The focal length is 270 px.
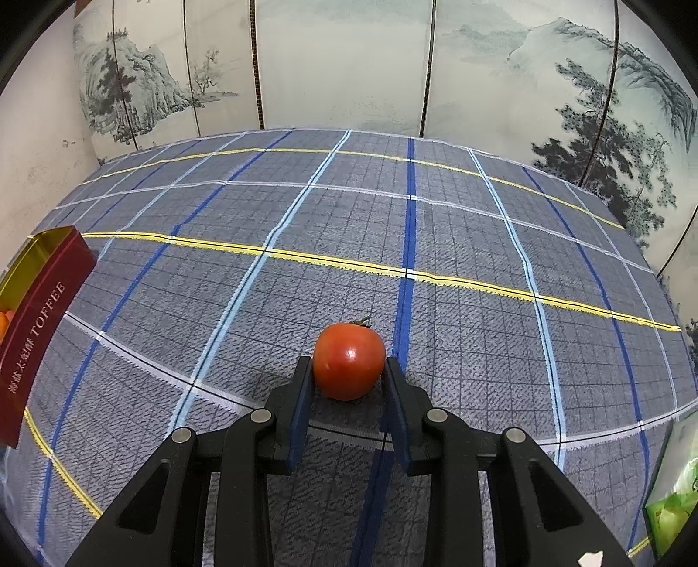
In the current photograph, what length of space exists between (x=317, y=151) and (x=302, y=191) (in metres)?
0.12

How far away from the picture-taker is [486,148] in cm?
59.0

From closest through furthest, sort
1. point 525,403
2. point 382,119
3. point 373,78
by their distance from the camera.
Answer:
point 525,403 → point 373,78 → point 382,119

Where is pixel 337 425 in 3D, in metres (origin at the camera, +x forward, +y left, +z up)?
(0.115, 0.004, -0.060)

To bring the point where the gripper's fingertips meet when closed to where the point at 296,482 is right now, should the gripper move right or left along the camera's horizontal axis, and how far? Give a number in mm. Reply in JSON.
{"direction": "left", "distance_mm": 23}

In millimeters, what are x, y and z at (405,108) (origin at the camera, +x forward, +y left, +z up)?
(600, -161, 521)

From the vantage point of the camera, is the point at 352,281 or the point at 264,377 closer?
the point at 264,377

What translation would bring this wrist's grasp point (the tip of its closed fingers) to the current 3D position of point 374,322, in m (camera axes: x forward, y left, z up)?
(0.023, -0.015, 0.021)

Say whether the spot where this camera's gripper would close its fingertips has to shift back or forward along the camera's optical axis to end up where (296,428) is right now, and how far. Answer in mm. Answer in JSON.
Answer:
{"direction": "back", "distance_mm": 53}

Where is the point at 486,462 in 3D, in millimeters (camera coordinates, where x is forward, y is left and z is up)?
(61, -42, -50)

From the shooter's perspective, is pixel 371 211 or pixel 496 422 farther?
pixel 371 211

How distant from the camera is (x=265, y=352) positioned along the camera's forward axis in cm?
13.9

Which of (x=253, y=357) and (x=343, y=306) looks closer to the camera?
(x=253, y=357)

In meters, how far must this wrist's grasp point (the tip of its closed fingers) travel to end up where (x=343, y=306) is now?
0.04

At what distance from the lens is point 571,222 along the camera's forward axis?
0.817ft

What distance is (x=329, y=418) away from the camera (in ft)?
0.38

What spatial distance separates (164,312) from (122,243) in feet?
0.47

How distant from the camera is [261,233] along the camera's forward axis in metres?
0.21

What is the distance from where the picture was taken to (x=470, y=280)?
6.88 inches

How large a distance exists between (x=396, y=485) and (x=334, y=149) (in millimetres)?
375

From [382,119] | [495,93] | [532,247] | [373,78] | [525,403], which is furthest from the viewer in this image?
[382,119]

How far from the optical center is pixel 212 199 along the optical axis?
0.818 feet

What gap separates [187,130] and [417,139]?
1117 millimetres

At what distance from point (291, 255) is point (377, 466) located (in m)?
0.15

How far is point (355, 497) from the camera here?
0.09 m

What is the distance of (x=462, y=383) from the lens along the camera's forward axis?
0.417ft

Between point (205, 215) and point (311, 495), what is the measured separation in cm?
24.6
